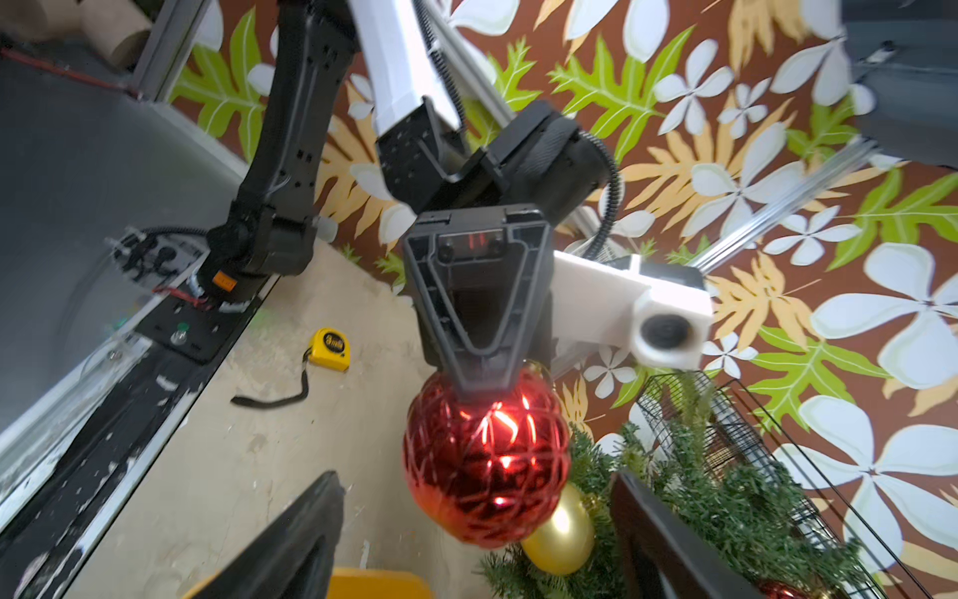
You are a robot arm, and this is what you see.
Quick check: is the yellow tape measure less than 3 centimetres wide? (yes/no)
No
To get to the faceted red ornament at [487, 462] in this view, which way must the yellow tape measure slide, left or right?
Right
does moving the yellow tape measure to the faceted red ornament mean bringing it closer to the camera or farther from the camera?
Closer
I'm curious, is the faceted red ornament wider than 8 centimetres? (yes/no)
No
